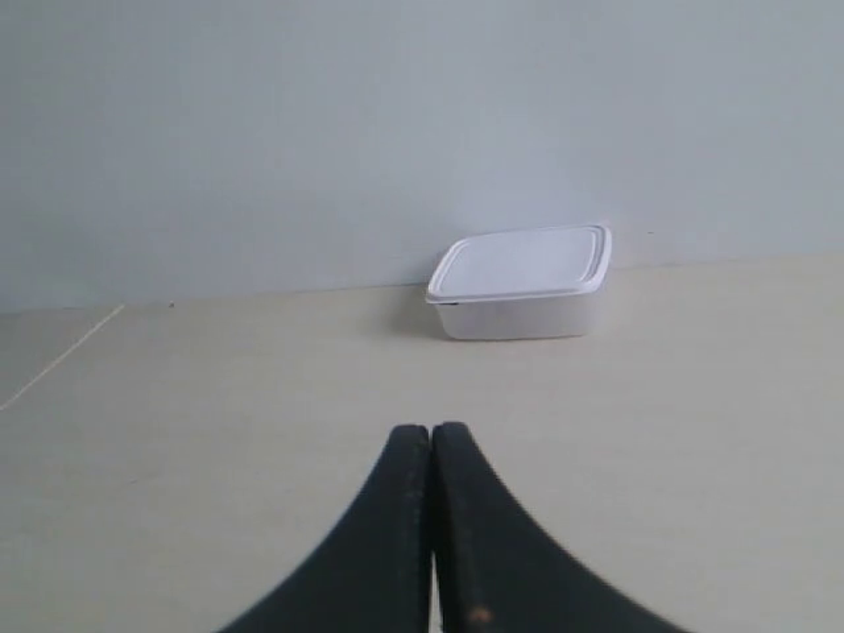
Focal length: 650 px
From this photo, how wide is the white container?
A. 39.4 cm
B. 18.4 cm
B
